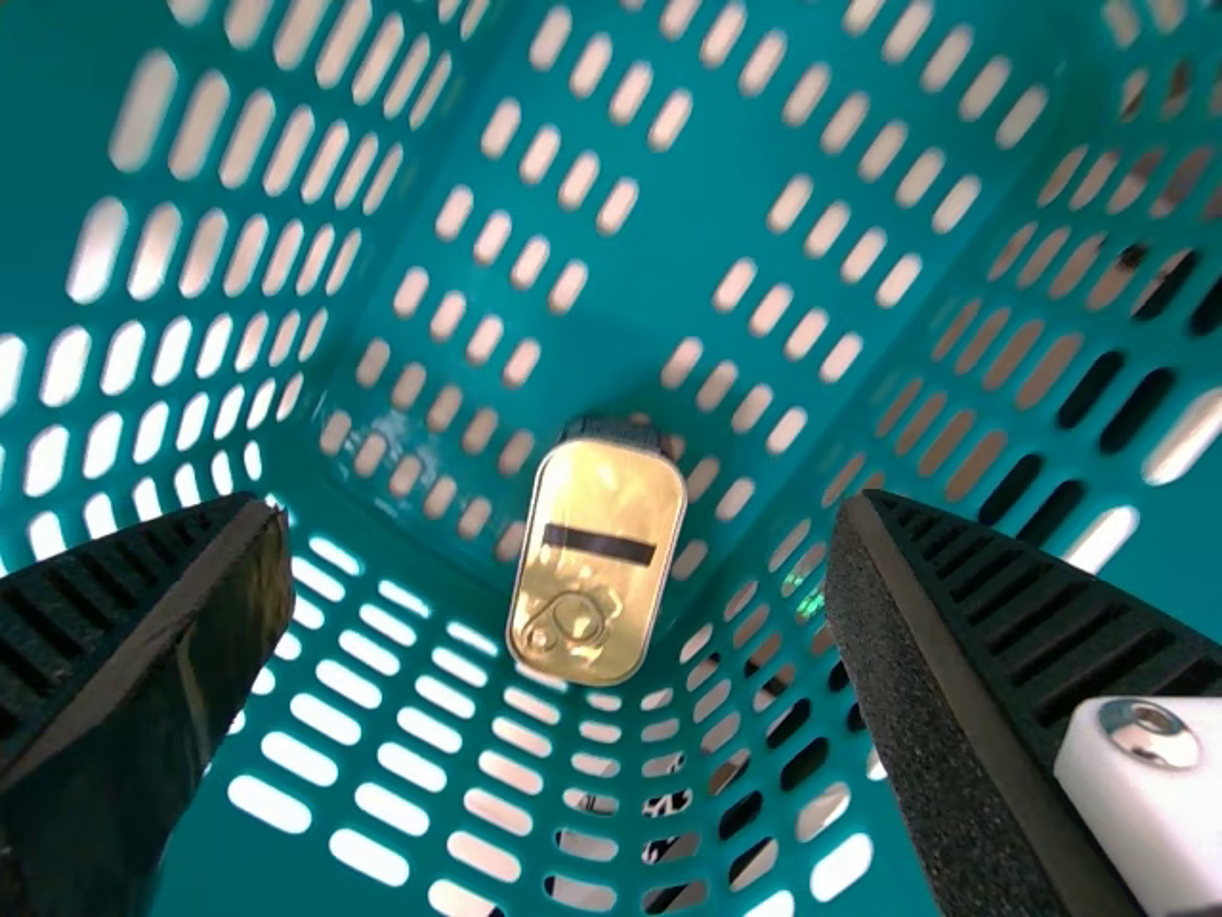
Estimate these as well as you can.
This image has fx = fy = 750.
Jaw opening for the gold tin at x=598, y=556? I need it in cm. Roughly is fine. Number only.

6

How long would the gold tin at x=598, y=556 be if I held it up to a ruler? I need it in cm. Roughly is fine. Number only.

11

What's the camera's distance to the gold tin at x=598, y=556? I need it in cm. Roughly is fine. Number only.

28

